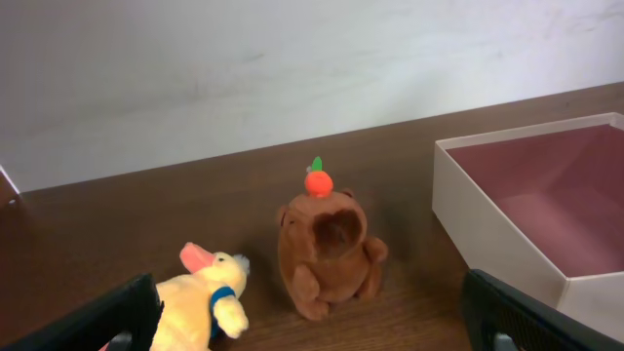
### Fingertip proximity: the box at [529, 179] or the yellow duck plush?
The yellow duck plush.

